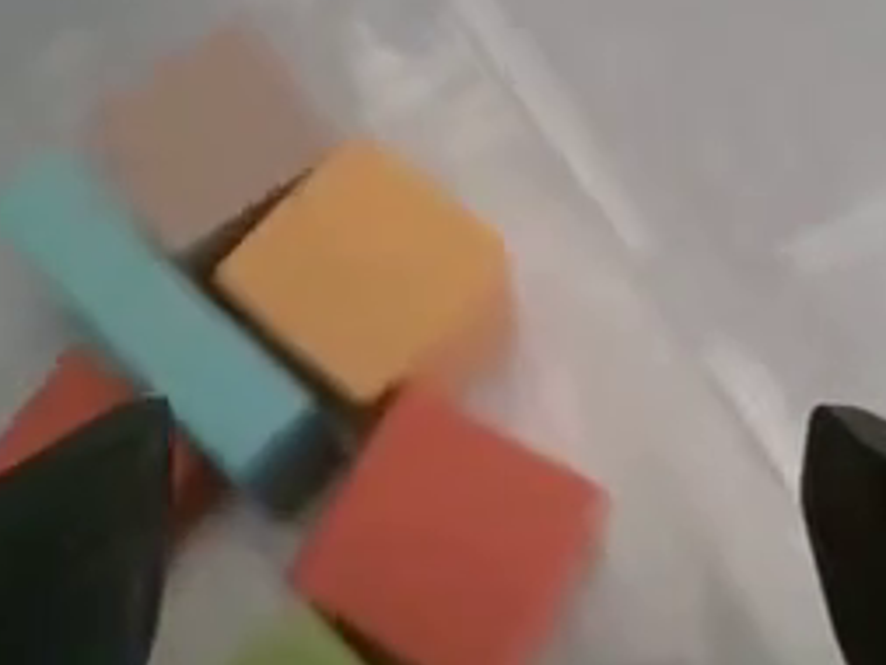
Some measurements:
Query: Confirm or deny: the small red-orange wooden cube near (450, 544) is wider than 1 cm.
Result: Yes
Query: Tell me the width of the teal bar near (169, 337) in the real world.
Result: Approximately 1.6 cm
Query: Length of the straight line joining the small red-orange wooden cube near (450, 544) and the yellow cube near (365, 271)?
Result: Approximately 3.8 cm
